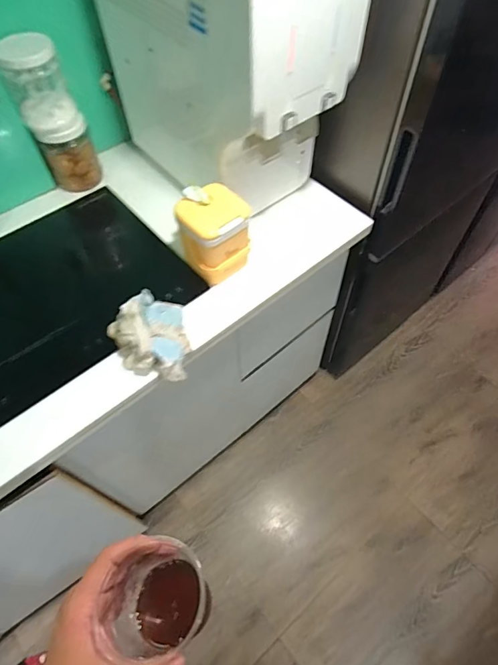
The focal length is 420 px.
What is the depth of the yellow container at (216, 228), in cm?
85.1
